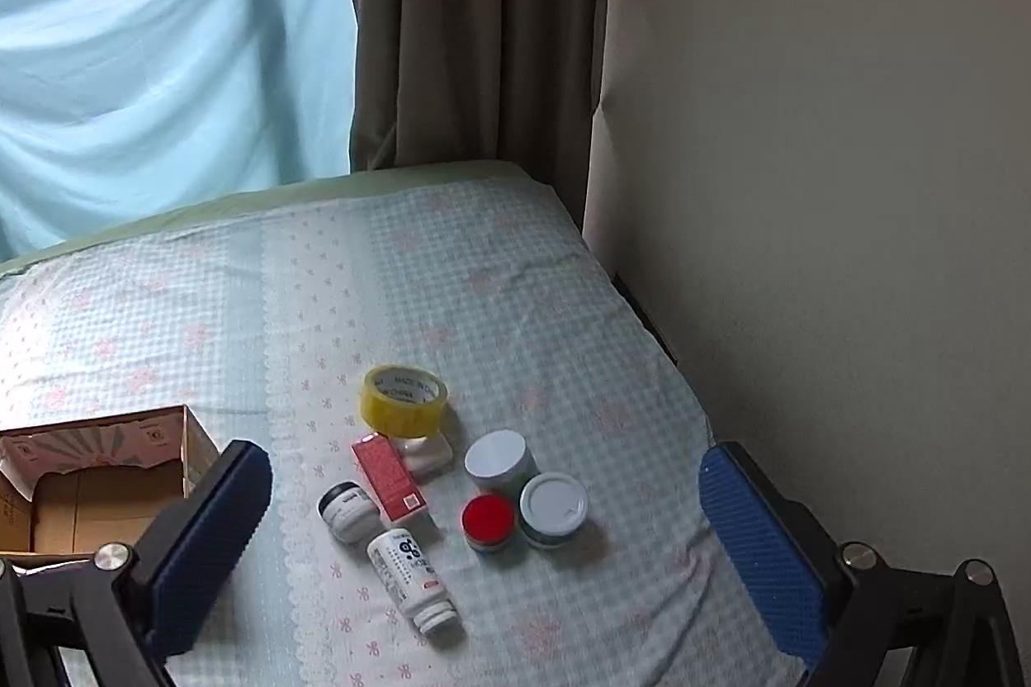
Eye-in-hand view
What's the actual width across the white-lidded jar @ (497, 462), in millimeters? About 68 mm.
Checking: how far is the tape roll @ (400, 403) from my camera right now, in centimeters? About 53.4 cm.
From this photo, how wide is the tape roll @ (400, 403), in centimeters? About 9.1 cm.
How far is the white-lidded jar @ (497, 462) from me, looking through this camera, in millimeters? About 501 mm.
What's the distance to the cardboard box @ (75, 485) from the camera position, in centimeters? About 46.9 cm.
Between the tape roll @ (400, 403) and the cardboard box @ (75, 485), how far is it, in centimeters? About 46.6 cm.
